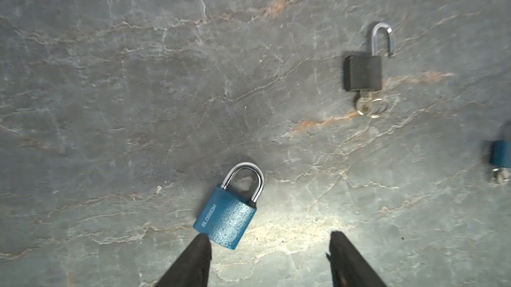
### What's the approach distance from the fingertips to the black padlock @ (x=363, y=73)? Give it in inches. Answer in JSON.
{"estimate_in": 4.5}

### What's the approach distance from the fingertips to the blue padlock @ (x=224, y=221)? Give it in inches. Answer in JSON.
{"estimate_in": 1.9}

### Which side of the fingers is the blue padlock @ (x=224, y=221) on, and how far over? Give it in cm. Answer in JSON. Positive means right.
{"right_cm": -3.1}

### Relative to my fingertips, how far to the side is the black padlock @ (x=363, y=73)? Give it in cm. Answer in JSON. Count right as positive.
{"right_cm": 8.6}

